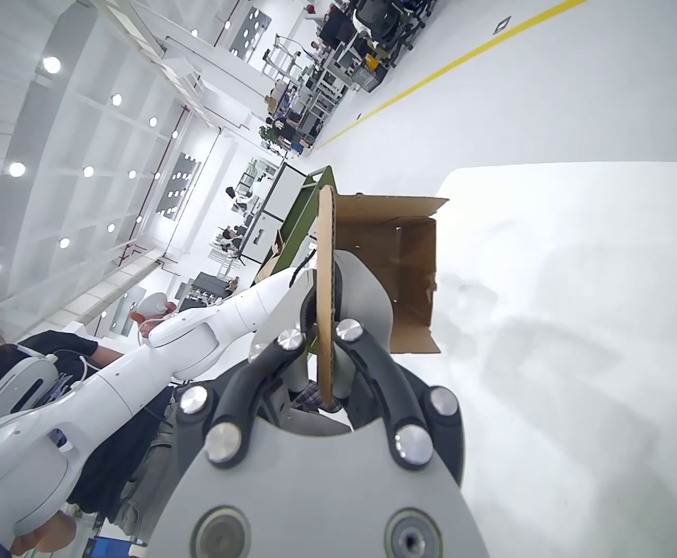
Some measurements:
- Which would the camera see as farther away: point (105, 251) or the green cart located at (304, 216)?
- Point (105, 251).
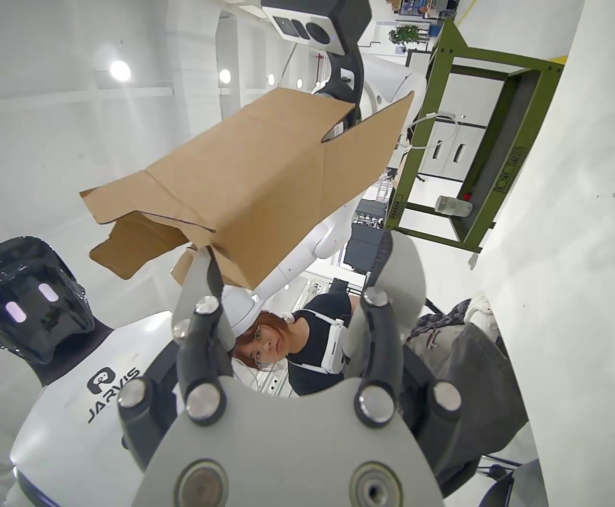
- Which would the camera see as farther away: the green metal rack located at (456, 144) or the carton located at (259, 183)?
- The green metal rack.
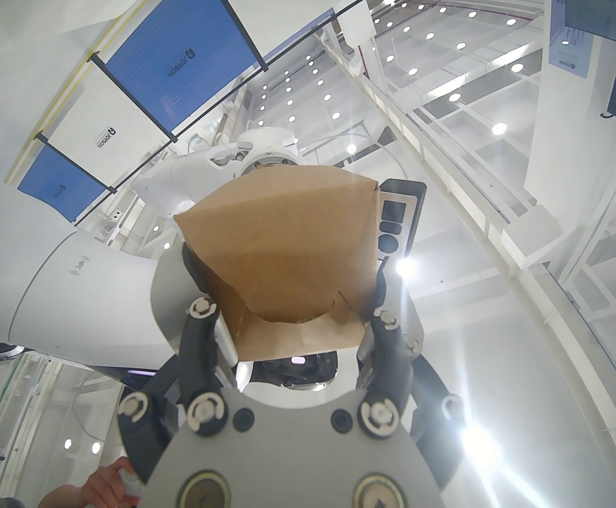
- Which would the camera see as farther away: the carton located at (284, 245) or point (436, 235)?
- Point (436, 235).
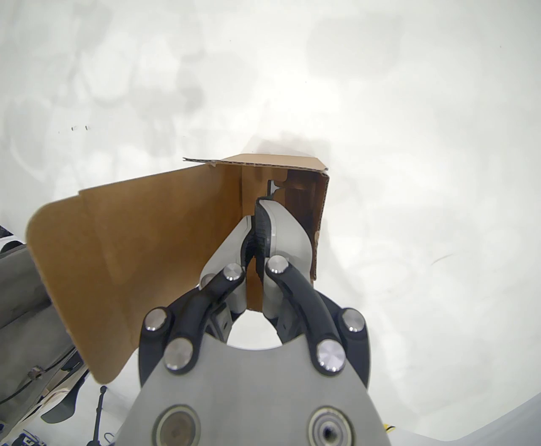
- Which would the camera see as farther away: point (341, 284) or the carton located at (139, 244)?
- Point (341, 284).
